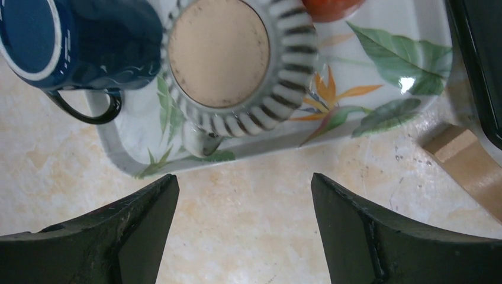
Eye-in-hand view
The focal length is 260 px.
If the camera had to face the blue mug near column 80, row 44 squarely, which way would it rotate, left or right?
left
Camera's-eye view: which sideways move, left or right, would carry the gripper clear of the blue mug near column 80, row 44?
right
